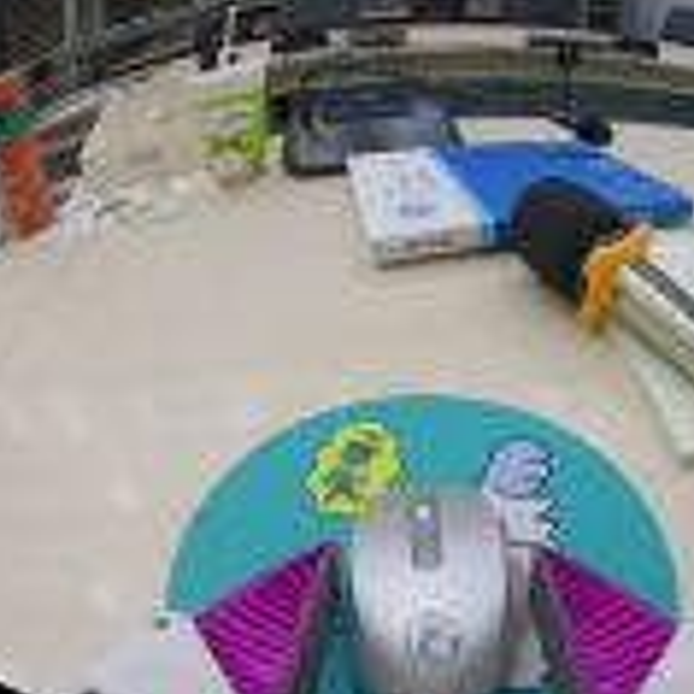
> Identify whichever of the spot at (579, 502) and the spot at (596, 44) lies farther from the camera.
The spot at (596, 44).
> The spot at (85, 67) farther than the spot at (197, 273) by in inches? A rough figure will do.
About 143 inches.
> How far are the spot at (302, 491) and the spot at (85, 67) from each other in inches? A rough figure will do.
About 216 inches.
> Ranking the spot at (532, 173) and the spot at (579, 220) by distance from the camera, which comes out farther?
The spot at (532, 173).
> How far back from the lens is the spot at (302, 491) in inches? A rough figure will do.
About 9 inches.
